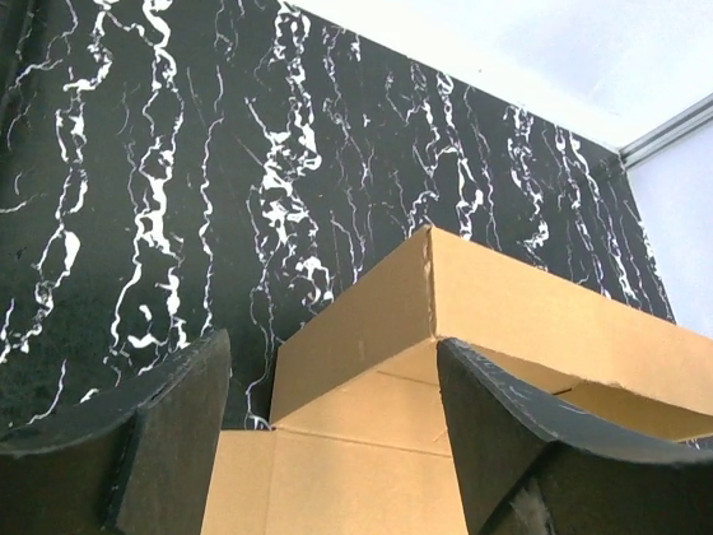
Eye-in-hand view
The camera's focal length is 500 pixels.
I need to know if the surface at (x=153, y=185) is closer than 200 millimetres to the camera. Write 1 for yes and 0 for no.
0
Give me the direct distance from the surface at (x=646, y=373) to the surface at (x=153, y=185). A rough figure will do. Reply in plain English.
That's roughly 356 millimetres.
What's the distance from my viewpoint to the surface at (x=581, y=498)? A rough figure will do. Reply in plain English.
It's roughly 66 millimetres from the lens.
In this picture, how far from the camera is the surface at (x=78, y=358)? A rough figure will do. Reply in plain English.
Its depth is about 301 millimetres.
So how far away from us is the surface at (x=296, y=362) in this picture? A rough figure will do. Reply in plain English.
Its depth is about 332 millimetres.
